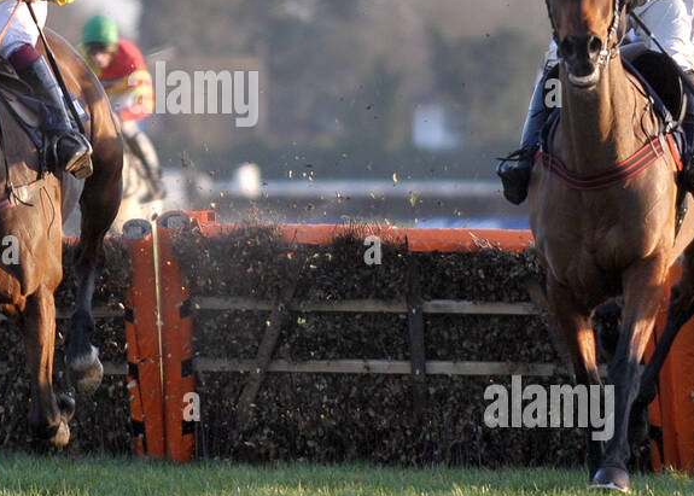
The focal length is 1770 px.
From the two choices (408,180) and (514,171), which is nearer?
(514,171)

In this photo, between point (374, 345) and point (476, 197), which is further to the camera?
point (476, 197)

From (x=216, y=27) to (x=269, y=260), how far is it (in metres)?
32.1

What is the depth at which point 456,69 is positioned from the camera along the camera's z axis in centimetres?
3386

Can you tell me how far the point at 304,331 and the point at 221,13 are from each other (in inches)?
1283

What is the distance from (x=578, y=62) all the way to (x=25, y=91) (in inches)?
90.3

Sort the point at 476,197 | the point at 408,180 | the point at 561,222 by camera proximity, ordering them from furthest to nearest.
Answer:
the point at 408,180 → the point at 476,197 → the point at 561,222

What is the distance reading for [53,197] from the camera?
23.4 feet

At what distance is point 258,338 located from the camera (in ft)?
26.1

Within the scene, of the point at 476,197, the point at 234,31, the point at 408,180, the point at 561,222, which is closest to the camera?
the point at 561,222

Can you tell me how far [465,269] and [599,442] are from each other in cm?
95

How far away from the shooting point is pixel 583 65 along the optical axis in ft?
21.0

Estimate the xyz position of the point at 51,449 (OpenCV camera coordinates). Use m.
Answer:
(-1.32, 0.90, 7.93)

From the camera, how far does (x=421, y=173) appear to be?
34.4 meters

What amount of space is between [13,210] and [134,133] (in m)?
7.15

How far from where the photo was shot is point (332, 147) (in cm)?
3630

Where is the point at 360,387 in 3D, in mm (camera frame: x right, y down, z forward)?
(56, 617, 7916)

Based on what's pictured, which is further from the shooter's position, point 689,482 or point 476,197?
point 476,197

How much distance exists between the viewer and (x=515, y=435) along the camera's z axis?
7.81 m

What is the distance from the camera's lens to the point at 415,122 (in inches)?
1409

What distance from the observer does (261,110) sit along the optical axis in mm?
36883

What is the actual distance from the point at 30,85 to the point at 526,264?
2257 millimetres

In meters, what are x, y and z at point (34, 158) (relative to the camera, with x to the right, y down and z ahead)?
(-1.24, -0.35, 6.97)
